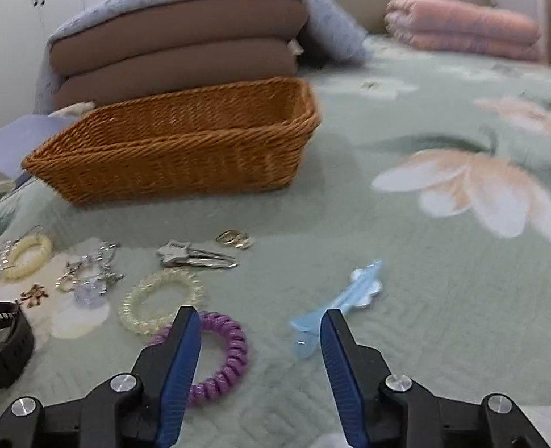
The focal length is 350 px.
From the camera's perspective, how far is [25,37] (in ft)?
3.897

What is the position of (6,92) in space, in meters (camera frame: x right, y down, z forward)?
(-1.184, -0.589, 1.125)

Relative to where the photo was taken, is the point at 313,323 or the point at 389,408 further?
the point at 313,323

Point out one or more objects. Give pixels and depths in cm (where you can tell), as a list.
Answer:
- purple spiral hair tie [220, 359]
- blue clip [341, 297]: 17.8 cm

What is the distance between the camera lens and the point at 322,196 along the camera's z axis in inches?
10.98

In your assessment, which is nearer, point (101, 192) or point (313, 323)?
point (313, 323)

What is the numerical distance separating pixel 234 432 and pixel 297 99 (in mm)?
320

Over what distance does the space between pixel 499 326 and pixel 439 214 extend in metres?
0.109

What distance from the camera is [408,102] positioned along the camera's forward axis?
495 mm

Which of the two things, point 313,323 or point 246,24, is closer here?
point 313,323

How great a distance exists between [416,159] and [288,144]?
14.4 cm

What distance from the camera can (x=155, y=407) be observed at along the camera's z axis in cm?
6.6

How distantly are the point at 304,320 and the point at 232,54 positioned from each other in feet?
2.251

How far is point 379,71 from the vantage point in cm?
72.2

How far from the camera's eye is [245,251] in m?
0.232

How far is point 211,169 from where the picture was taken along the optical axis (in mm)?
276

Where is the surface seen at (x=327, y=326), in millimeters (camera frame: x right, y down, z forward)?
(18, 35, 115)

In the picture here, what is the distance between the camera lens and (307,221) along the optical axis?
25.4 cm
